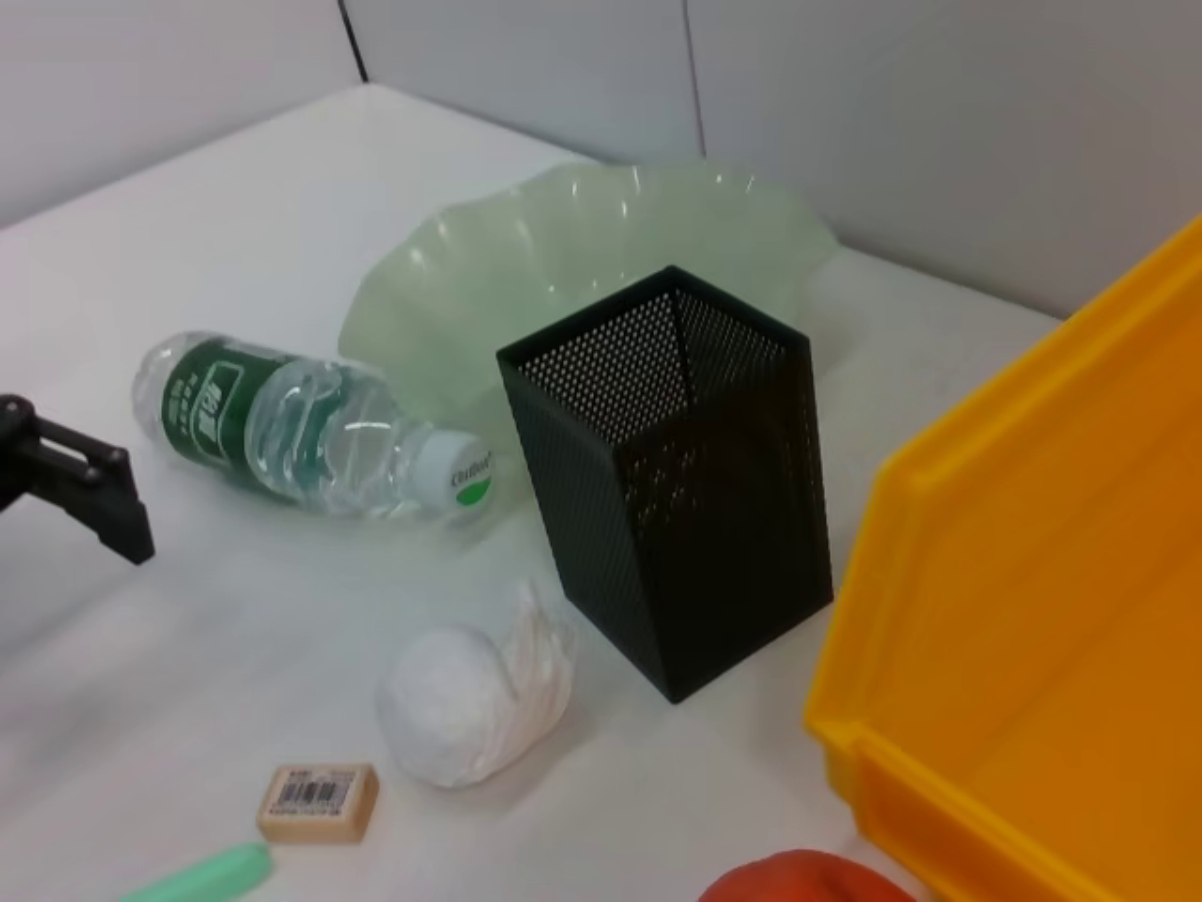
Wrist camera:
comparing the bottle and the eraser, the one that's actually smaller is the eraser.
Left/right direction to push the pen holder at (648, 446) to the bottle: left.
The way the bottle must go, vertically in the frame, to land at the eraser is down.
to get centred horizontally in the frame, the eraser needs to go right.
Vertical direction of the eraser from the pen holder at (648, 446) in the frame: down
